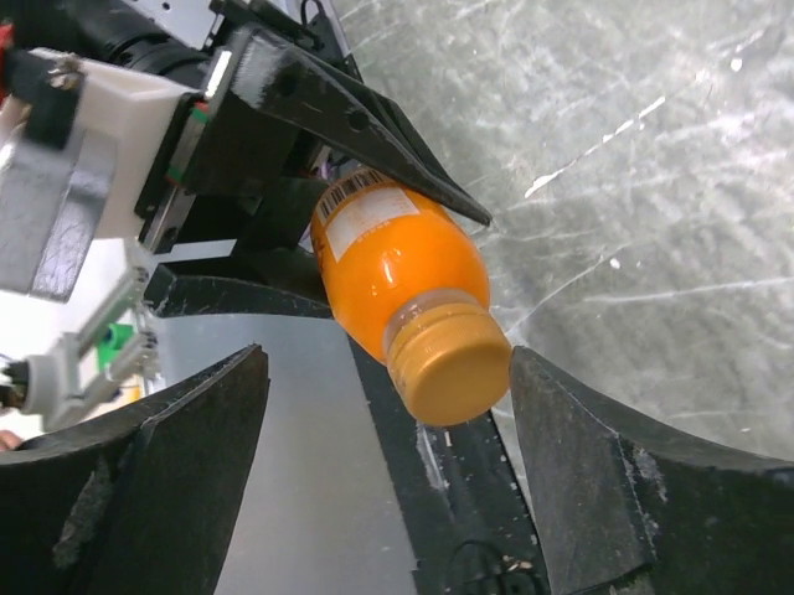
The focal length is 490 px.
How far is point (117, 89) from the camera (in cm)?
14.3
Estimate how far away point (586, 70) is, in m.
0.365
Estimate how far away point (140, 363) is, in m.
0.760
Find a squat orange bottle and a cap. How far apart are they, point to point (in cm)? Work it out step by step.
Squat orange bottle: pixel (403, 273), depth ≈ 16.7 cm
Cap: pixel (448, 360), depth ≈ 14.4 cm
Difference across the image ≈ 3.0 cm
Depth difference = 16.7 − 14.4 = 2.3 cm
Total distance = √(difference across the image² + depth difference²) = √(3.0² + 2.3²) = 3.8 cm
